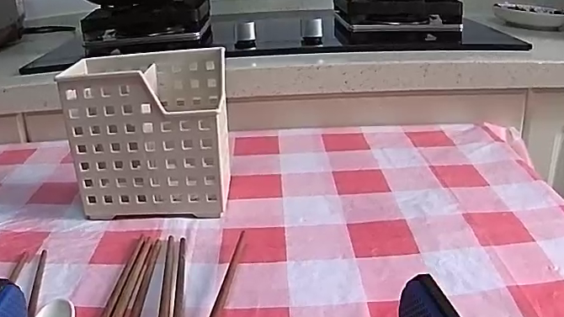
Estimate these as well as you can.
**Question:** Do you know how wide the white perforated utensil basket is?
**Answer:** About 14.8 centimetres.

